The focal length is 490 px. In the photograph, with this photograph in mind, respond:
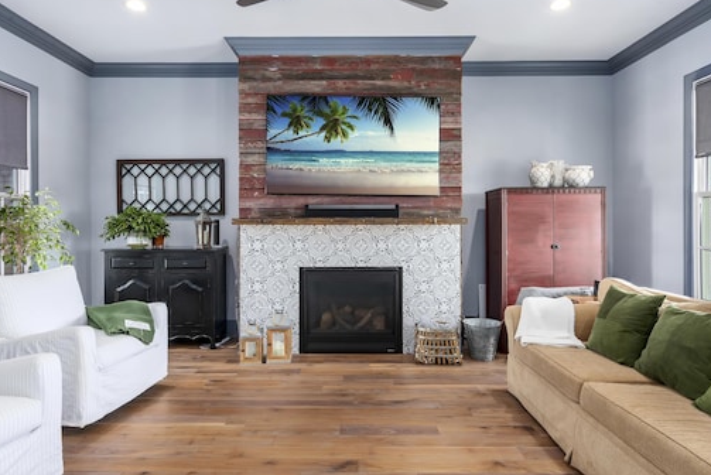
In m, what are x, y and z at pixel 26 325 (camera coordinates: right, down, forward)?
(-1.90, 0.51, 2.80)

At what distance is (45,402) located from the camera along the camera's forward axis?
2.12 m

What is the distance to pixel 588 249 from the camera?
14.3 ft

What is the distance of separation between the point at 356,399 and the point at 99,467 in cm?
153

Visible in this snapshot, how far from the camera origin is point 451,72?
4.36m

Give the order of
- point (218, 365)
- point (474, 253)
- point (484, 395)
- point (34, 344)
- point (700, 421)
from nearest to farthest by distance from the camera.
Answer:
point (700, 421) < point (34, 344) < point (484, 395) < point (218, 365) < point (474, 253)

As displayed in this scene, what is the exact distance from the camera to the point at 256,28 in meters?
3.97

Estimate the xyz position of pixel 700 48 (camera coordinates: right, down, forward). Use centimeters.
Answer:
(259, -142, 363)

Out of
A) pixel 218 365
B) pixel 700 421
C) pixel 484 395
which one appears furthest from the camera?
pixel 218 365

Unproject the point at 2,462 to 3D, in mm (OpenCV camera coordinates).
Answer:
(-1353, 860, 1877)

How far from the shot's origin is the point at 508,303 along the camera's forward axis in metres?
4.39

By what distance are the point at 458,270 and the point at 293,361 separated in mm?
1644

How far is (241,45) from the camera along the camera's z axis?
4236 millimetres

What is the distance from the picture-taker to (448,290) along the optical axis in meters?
4.38

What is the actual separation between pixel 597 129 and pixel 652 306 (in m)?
2.83

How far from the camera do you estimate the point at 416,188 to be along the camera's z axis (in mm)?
4432

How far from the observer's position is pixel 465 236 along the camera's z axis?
4.93m

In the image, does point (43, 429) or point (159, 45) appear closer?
point (43, 429)

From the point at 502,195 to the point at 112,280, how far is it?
3.63m

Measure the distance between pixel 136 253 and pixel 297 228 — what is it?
1519 millimetres

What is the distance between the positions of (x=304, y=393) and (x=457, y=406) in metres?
1.02

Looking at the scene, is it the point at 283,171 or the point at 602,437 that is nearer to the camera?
the point at 602,437

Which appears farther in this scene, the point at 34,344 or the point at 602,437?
the point at 34,344
